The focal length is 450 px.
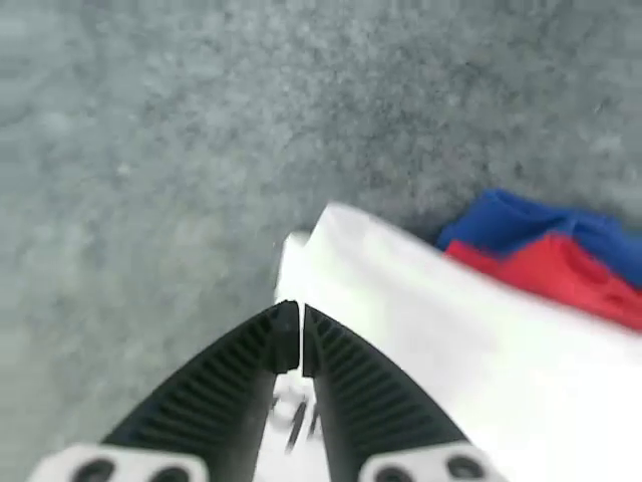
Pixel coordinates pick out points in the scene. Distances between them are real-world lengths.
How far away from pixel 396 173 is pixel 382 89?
29mm

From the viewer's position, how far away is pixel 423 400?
0.305ft

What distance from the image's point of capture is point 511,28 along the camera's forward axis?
151mm

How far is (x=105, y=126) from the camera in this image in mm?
154

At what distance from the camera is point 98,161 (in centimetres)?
15.7

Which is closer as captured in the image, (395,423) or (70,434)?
(395,423)

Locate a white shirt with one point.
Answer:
(431, 321)

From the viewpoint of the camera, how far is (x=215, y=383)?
0.097 m

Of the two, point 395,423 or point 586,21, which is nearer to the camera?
point 395,423

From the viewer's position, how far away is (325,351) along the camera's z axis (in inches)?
4.44

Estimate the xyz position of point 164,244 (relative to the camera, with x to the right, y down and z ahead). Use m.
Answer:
(-0.057, 0.002, 0.168)

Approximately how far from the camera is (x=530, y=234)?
159 millimetres

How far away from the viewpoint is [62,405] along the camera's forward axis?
187 millimetres

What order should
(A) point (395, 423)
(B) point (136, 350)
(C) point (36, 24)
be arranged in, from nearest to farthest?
(A) point (395, 423), (C) point (36, 24), (B) point (136, 350)

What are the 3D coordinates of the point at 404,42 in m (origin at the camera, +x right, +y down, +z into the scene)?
(0.029, -0.064, 0.150)

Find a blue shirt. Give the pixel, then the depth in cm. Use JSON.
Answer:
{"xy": [522, 215], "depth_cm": 15.8}

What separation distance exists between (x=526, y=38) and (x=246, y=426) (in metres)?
0.147

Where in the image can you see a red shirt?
(562, 272)

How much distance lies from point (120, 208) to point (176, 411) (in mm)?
97

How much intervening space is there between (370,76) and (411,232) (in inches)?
2.28
